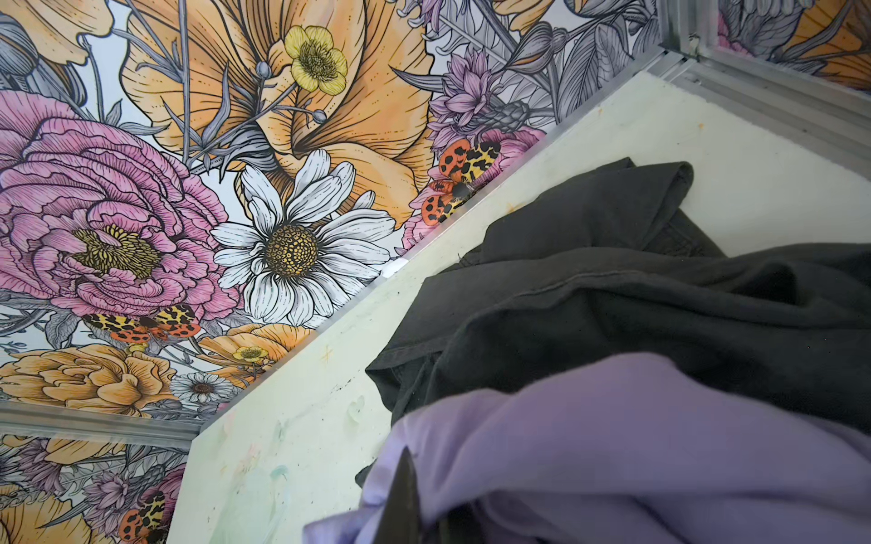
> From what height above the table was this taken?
29.3 centimetres.
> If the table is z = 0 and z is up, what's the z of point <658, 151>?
0.0 centimetres.
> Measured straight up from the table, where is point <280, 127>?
23.6 centimetres.
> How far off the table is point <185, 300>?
19.6 centimetres.
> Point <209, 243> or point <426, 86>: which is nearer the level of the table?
Point <426, 86>.
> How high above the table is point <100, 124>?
36.1 centimetres.
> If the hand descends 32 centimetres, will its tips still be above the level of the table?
No.
